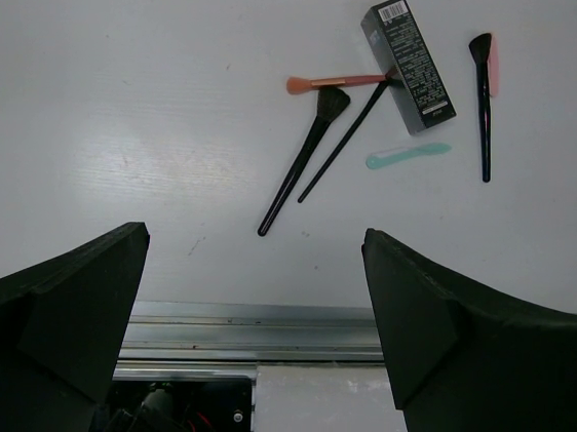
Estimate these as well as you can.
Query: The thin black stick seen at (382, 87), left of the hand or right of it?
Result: Right
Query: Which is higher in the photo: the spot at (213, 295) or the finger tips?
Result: The finger tips
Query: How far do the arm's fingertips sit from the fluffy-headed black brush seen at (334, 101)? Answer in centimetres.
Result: 34.2 cm
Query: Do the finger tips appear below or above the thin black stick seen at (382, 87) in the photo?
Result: Below
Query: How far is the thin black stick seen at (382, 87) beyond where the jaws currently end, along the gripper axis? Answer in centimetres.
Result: 31.3 cm
